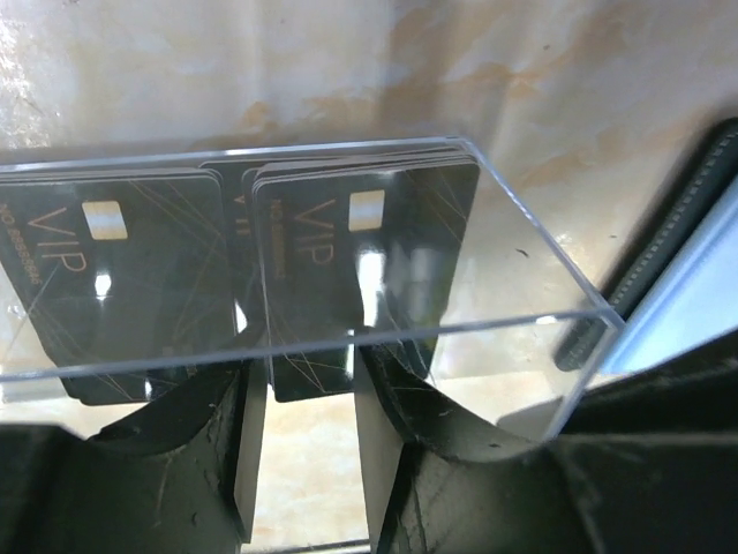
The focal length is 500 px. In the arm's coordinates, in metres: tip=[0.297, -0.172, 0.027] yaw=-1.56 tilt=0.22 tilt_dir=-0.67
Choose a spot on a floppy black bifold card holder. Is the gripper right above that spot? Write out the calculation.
Floppy black bifold card holder: at (736, 137)
Where the gripper would land: (302, 310)
Gap right in the picture ≈ 0.113 m
Gap up in the picture ≈ 0.056 m
Picture right, in the arm's axes = (cos(yaw), sin(yaw)) = (cos(-1.56), sin(-1.56)) = (0.011, -1.000)
Picture up, in the arm's axes = (-sin(yaw), cos(yaw)) = (1.000, 0.011)
Move = gap right * picture right + gap up * picture up = 0.113 * (0.011, -1.000) + 0.056 * (1.000, 0.011) = (0.057, -0.112) m
New position = tip + move = (0.297, -0.172) + (0.057, -0.112) = (0.354, -0.284) m
Length of the move = sqrt(0.057^2 + (-0.112)^2) = 0.126 m
Lined up (within 0.02 m)? 0.126 >= 0.02, so no
